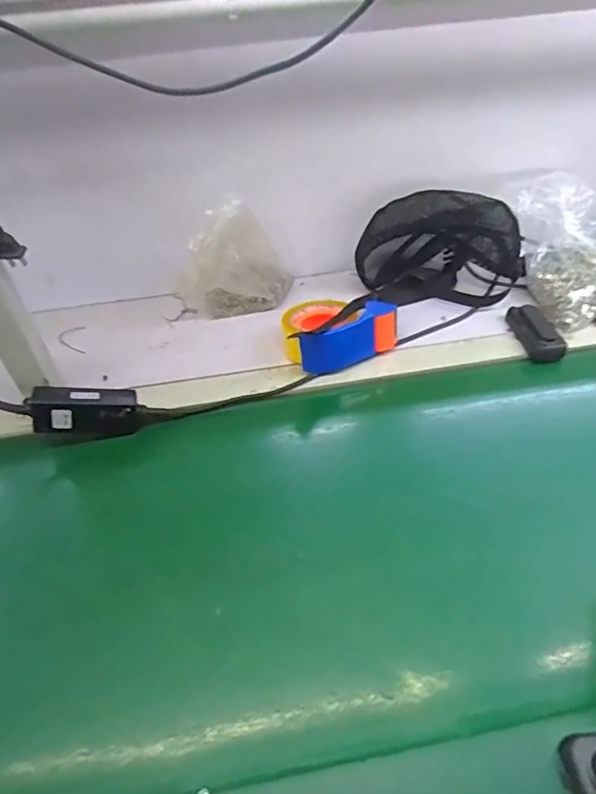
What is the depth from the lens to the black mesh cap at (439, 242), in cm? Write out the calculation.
Opposite edges: (355, 249), (521, 249)
True size parallel to the image plane ≈ 27.0 cm
Apparent size = 521 - 355 = 166 px
Focal length ≈ 490 px
Distance = focal length * true size / apparent size = 490 * 27.0 / 166 = 79.7 cm
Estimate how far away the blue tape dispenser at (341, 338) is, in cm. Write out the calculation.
Opposite edges: (300, 359), (396, 319)
True size parallel to the image plane ≈ 14.7 cm
Apparent size = sqrt((396 - 300)^2 + (359 - 319)^2) = 104 px
Distance = focal length * true size / apparent size = 490 * 14.7 / 104 = 69.3 cm
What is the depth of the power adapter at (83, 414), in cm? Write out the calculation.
Opposite edges: (26, 406), (138, 409)
True size parallel to the image plane ≈ 13.4 cm
Apparent size = sqrt((138 - 26)^2 + (409 - 406)^2) = 112 px
Distance = focal length * true size / apparent size = 490 * 13.4 / 112 = 58.6 cm
